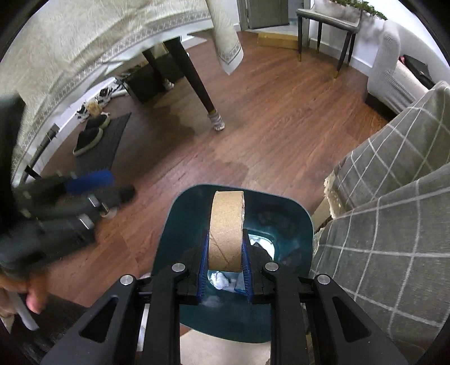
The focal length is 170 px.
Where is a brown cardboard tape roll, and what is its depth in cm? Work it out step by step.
Pixel: (227, 210)
Edge pixels: (209, 230), (241, 231)
Span in the image = √((241 − 209)² + (231 − 230)²) = 32 px
Real span ≈ 2.1 cm
Distance from the camera = focal length × real span ÷ span in the image = 170 × 2.1 ÷ 32 = 11.2 cm
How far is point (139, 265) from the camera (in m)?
0.511
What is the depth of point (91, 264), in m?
0.531
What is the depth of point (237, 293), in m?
0.415
